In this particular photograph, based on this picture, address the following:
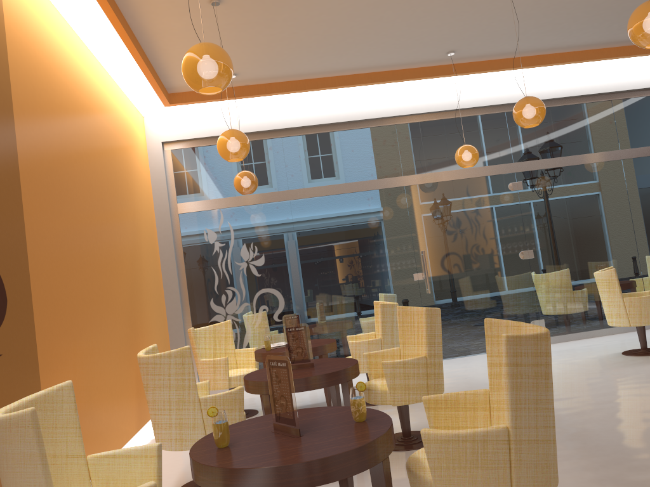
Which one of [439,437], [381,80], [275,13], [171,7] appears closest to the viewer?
[439,437]

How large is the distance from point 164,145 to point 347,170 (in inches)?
101

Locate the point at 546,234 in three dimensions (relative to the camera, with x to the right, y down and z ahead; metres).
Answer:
(3.19, -0.13, 8.11)

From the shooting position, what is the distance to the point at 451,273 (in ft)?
26.1

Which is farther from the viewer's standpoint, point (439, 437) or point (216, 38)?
point (216, 38)

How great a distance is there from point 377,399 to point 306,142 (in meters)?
4.61

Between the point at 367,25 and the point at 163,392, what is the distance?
442 centimetres

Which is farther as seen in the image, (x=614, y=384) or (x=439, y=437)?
(x=614, y=384)

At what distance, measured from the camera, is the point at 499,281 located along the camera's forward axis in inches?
315

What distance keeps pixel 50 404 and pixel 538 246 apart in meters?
7.10

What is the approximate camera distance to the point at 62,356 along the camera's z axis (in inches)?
154

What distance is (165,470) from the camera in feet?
14.6

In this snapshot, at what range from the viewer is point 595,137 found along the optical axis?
326 inches

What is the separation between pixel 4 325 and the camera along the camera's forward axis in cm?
316

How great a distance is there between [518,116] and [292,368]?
313 centimetres

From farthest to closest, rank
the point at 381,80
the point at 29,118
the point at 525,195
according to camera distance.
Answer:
the point at 525,195, the point at 381,80, the point at 29,118

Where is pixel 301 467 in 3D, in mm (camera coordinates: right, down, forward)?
(-84, 794, 1998)

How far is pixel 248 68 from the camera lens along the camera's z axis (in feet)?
22.5

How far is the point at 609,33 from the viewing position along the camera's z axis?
24.0ft

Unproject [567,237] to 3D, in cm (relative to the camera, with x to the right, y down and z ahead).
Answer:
(349, -9, 812)

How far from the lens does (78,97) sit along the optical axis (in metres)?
5.00

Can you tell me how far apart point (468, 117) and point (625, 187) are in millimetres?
2536

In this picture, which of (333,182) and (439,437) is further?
(333,182)
